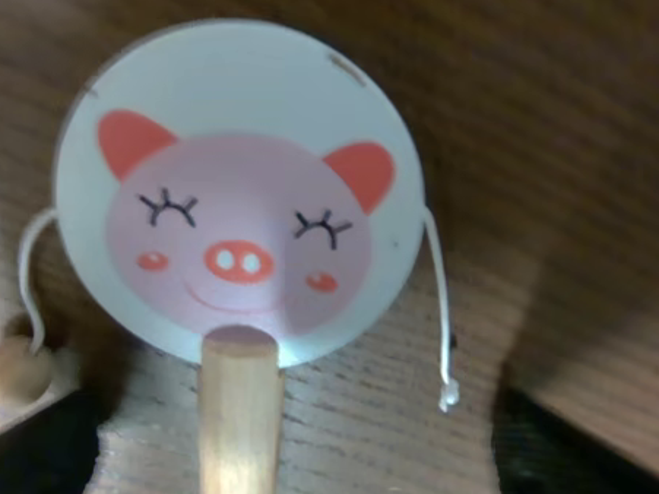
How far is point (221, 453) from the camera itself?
8.0 cm

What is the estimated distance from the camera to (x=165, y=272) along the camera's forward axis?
0.065 metres

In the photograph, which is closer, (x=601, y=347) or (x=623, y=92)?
(x=623, y=92)

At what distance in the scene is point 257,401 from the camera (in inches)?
2.97

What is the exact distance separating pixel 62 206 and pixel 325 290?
0.038m

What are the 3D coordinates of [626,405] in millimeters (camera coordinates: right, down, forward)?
(61, 33, 103)

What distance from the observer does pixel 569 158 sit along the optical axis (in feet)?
0.242

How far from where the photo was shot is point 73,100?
0.206 ft

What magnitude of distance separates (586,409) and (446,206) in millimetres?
59

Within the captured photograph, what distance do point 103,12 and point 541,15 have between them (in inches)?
2.23

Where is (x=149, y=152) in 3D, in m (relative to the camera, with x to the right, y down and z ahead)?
(-0.023, -0.012, 0.058)

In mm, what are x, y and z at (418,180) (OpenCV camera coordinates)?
(11, -9, 63)

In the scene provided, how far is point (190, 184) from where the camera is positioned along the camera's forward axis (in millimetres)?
60

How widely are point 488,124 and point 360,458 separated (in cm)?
7.5

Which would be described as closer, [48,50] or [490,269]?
[48,50]

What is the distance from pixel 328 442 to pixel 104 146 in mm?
76

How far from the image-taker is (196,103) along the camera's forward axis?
5.6cm

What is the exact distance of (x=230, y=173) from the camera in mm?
60

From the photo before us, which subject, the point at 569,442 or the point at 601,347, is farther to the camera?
the point at 601,347

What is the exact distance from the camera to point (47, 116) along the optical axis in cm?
6.4

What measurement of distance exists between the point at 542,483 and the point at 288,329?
4.9 cm
